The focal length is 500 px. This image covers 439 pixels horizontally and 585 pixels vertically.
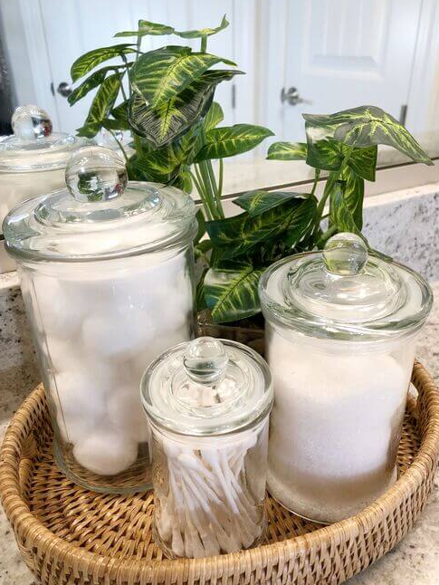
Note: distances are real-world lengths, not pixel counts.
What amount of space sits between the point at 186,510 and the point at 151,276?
0.15 meters

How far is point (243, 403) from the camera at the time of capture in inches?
11.7

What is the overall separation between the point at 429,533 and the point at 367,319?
19cm

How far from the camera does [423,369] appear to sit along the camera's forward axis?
47cm

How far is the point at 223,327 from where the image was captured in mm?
471

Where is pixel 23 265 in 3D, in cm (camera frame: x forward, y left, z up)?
(34, 13, 2)

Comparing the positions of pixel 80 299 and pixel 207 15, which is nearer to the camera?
pixel 80 299

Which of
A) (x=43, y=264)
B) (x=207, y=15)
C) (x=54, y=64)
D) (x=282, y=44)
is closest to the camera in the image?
(x=43, y=264)

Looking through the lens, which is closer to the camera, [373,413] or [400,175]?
[373,413]

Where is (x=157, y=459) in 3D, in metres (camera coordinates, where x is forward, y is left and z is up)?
(0.33, 0.04, -0.11)

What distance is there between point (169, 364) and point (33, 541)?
0.14 meters

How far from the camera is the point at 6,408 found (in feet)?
1.78

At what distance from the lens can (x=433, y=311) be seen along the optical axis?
0.71 meters

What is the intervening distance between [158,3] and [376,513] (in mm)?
595

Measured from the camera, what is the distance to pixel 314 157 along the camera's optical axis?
14.7 inches

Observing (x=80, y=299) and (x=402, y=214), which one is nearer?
(x=80, y=299)

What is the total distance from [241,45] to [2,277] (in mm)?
450

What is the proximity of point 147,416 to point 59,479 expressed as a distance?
0.16 metres

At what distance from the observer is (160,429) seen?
0.30 metres

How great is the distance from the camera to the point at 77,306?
332 mm

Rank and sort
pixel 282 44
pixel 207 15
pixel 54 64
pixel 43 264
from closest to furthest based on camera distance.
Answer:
pixel 43 264
pixel 54 64
pixel 207 15
pixel 282 44

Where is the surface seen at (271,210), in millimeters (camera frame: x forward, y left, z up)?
(408, -42, 66)

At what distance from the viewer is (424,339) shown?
646 millimetres
